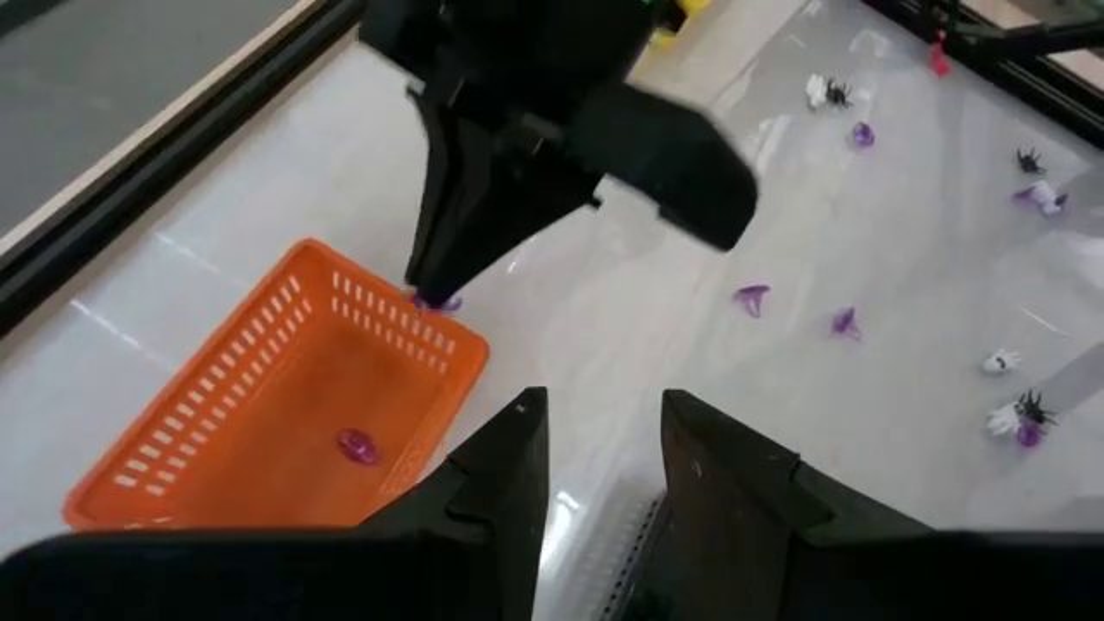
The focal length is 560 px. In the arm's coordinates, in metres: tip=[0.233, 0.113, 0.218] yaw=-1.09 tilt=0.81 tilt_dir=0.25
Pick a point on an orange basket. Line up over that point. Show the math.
Orange basket: at (328, 364)
Spot straight below the gripper: (480, 519)
Gap right in the picture ≈ -0.090 m
Gap up in the picture ≈ 0.080 m
Picture right, in the arm's axes = (cos(yaw), sin(yaw)) = (cos(-1.09), sin(-1.09)) = (0.462, -0.887)
Picture up, in the arm's axes = (-sin(yaw), cos(yaw)) = (0.887, 0.462)
Move = gap right × picture right + gap up × picture up = -0.090 × (0.462, -0.887) + 0.080 × (0.887, 0.462) = (0.029, 0.117) m
New position = tip + move = (0.233, 0.113) + (0.029, 0.117) = (0.262, 0.230) m
Length of the move = √(0.029² + 0.117²) = 0.121 m
Lined up already (within 0.02 m)? 0.121 ≥ 0.02, so no
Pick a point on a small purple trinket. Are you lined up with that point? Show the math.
Small purple trinket: at (354, 442)
Spot straight below the gripper: (480, 519)
Gap right in the picture ≈ -0.071 m
Gap up in the picture ≈ 0.037 m
Picture right, in the arm's axes = (cos(yaw), sin(yaw)) = (cos(-1.09), sin(-1.09)) = (0.462, -0.887)
Picture up, in the arm's axes = (-sin(yaw), cos(yaw)) = (0.887, 0.462)
Move = gap right × picture right + gap up × picture up = -0.071 × (0.462, -0.887) + 0.037 × (0.887, 0.462) = (0.000, 0.080) m
New position = tip + move = (0.233, 0.113) + (0.000, 0.080) = (0.233, 0.193) m
Length of the move = √(0.000² + 0.080²) = 0.080 m
Lined up (within 0.02 m)? 0.080 ≥ 0.02, so no
